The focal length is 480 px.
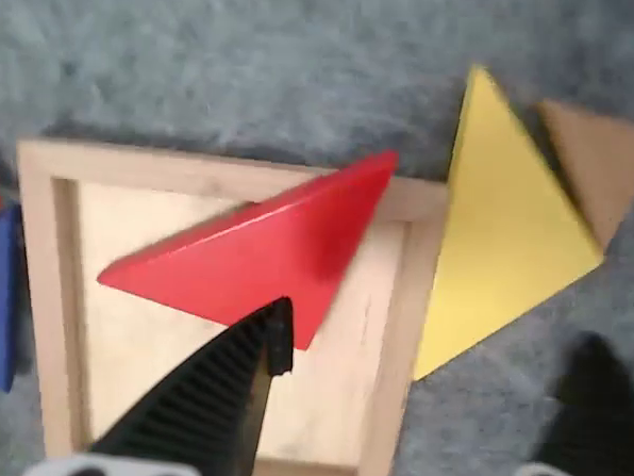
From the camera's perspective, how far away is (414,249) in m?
0.146

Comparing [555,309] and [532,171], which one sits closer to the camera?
[532,171]

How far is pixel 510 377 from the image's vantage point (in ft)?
0.546

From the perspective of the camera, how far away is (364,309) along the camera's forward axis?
0.158 meters

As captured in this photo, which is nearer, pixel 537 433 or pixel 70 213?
pixel 70 213

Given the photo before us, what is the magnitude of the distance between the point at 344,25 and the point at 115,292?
0.110 meters

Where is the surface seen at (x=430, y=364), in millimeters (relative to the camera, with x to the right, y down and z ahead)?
(38, 43, 160)

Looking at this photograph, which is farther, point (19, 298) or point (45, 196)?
point (19, 298)

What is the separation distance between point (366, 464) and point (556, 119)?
0.129 metres

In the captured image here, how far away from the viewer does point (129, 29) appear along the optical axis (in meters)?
0.135

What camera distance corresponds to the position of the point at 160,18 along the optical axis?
134 millimetres

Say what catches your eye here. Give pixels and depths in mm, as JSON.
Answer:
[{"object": "square wooden tray", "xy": [49, 304], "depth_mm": 155}, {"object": "yellow triangle", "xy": [503, 218], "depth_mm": 142}]

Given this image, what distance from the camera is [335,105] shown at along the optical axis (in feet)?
0.456

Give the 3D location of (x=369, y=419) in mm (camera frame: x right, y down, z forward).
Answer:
(19, 64, 170)

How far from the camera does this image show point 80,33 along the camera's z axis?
5.35 inches

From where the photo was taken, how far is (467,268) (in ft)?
0.487

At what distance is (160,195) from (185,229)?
0.50 inches

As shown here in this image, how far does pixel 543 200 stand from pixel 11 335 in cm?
17.5
